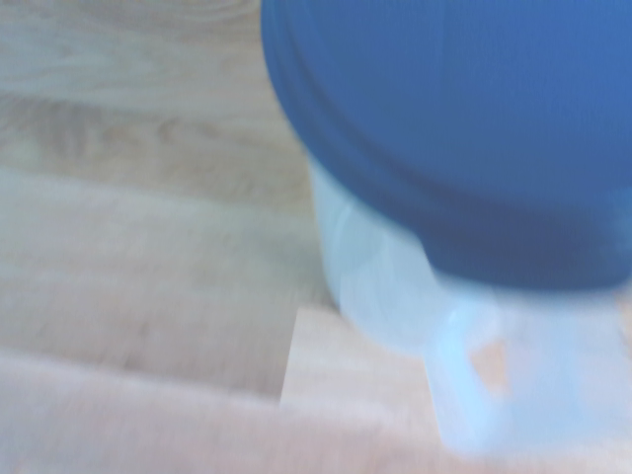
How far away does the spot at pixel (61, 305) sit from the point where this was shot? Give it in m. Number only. 0.332
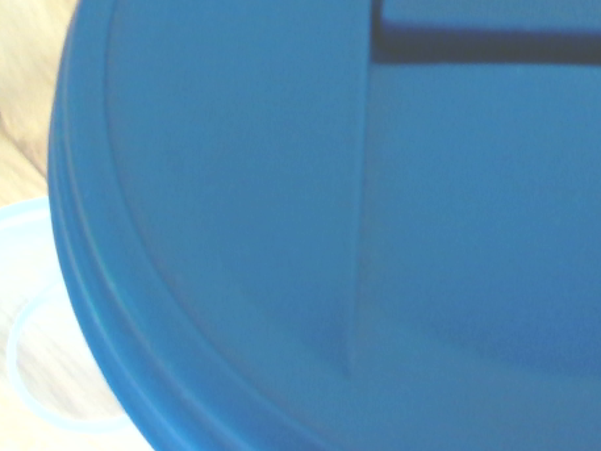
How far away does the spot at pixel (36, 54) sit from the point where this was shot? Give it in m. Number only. 0.367
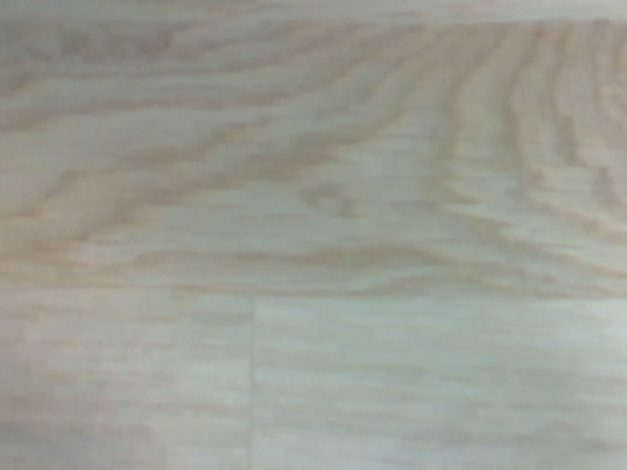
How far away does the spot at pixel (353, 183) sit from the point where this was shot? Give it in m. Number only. 0.209
